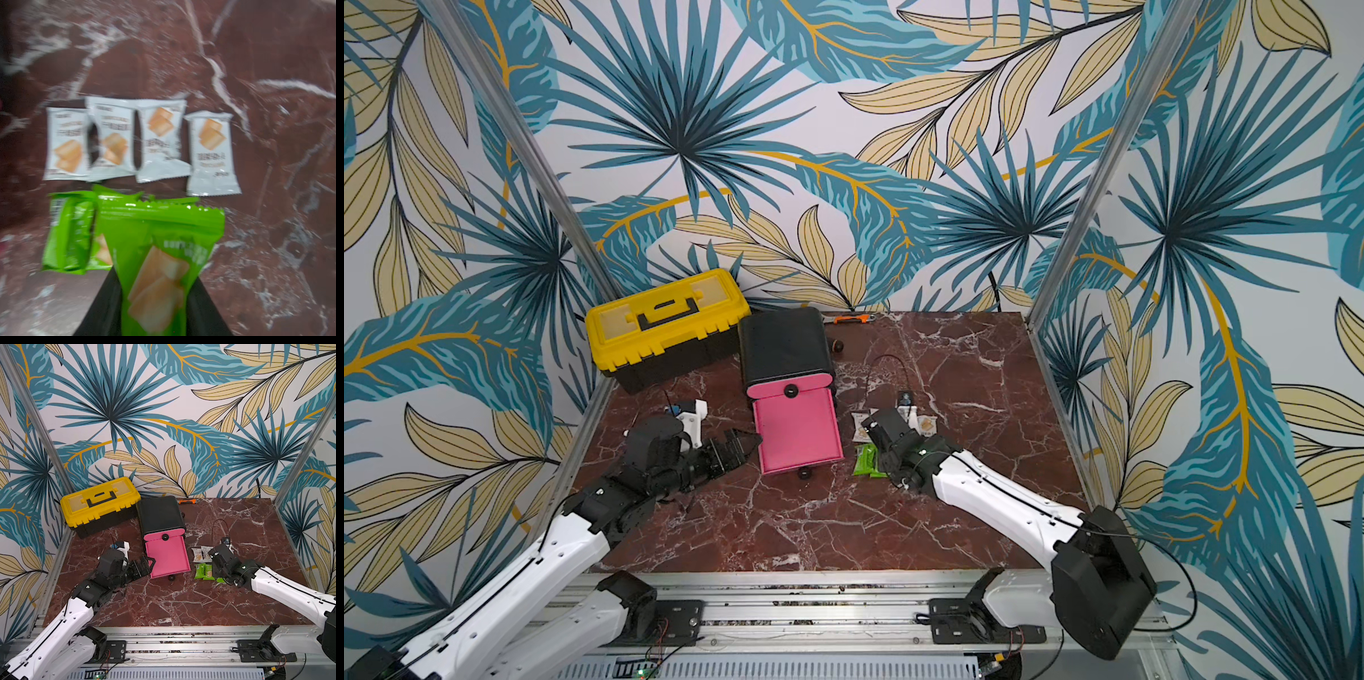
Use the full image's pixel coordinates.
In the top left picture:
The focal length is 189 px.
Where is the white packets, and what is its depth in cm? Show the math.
Pixel: (209, 151)
Opposite edges: (209, 112), (214, 195)
Apparent size = √((214 − 209)² + (195 − 112)²) = 83 px
True size ≈ 8.6 cm
Distance = focal length × true size ÷ apparent size = 189 × 8.6 ÷ 83 = 19.6 cm
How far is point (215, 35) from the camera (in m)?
0.252
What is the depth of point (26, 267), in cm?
18.8
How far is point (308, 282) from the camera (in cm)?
19.8
